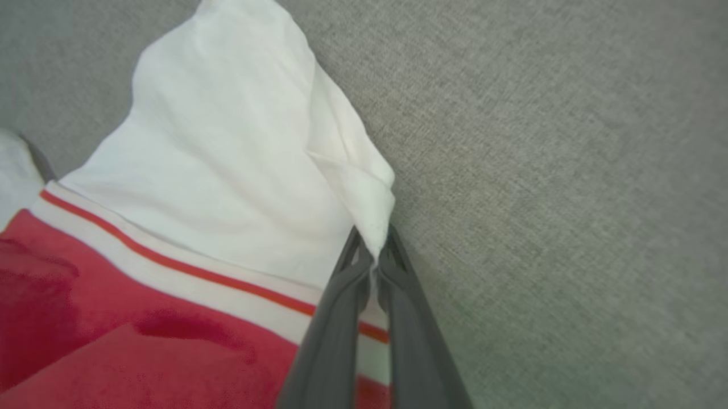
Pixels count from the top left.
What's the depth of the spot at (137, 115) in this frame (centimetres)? 11.4 centimetres.
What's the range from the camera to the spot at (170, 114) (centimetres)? 10.9 centimetres.
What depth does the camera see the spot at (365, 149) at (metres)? 0.097 metres.
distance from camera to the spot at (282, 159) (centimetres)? 10.3 centimetres.
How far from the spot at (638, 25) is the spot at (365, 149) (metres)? 0.105 metres.
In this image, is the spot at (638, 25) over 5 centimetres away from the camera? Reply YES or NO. YES.
